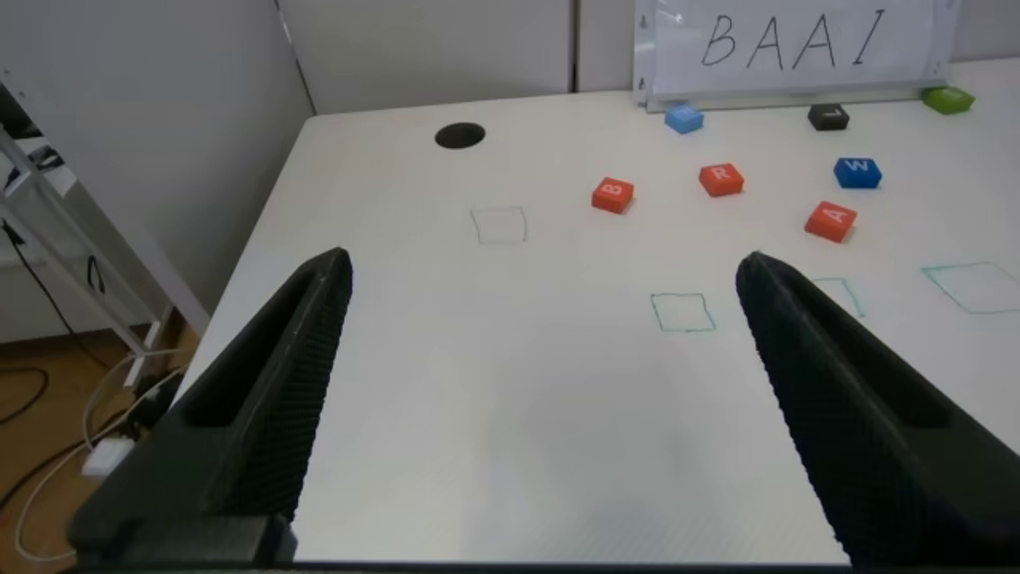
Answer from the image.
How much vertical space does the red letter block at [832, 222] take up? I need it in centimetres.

1.7

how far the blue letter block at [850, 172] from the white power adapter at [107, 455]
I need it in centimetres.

112.3

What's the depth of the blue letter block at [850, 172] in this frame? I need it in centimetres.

47.6

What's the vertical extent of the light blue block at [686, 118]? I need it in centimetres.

1.9

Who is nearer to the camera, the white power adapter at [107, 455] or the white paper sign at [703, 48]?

white paper sign

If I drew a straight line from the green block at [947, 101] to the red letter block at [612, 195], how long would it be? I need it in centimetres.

40.5

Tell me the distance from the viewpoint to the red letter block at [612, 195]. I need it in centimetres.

47.4

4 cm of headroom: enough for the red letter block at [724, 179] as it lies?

Yes

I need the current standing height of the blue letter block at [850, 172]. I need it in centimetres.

1.7

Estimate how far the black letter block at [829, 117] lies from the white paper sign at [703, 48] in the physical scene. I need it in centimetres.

15.4

